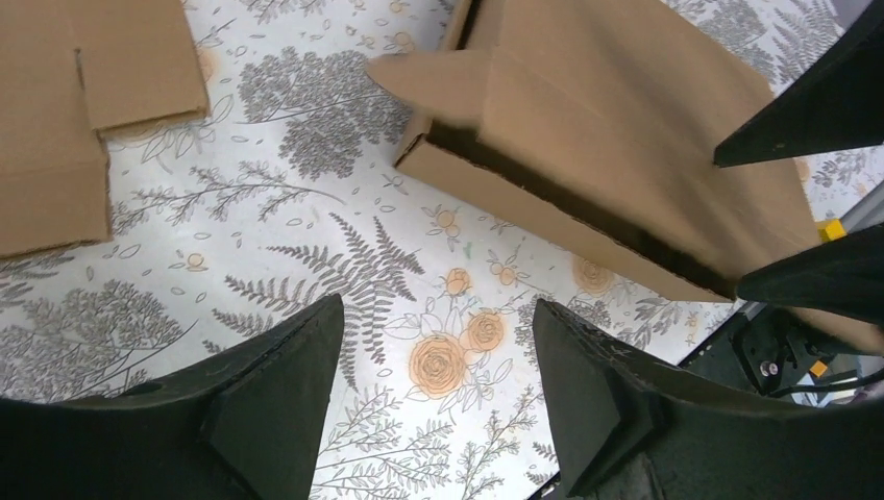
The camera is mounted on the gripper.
[request] left or right for the flat sheet at (63, 115)
[reply] Hmm, left.
[request] Tell me whether the paper box at (605, 136) sits left of the fingers. Reply YES or NO.
[reply] NO
[request] How far ahead, along the approach direction, is the paper box at (605, 136) from the gripper fingers?
[reply] Still 97 millimeters.
[request] How far forward until the jaws are level with the flat sheet at (63, 115)?
[reply] It's 122 millimeters.
